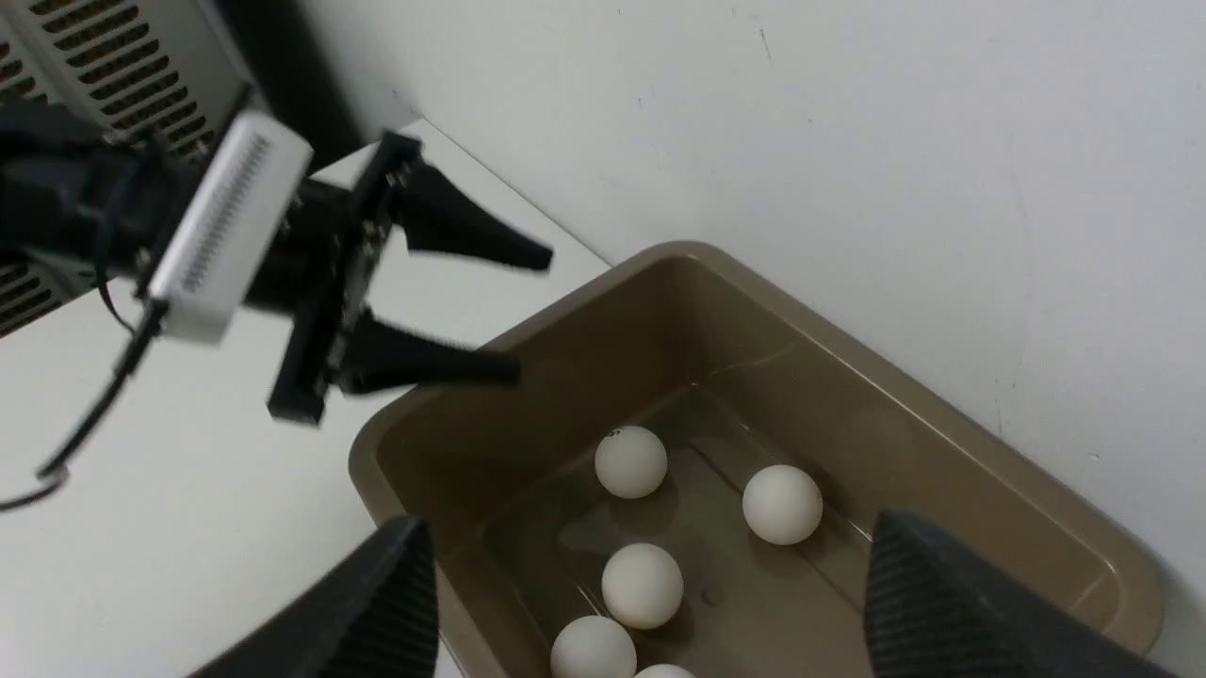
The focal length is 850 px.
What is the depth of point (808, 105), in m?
0.368
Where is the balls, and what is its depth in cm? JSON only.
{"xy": [641, 585], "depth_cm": 41.1}
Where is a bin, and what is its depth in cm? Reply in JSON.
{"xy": [529, 325], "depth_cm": 45.8}
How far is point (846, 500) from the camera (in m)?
0.457
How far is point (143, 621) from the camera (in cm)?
48.7
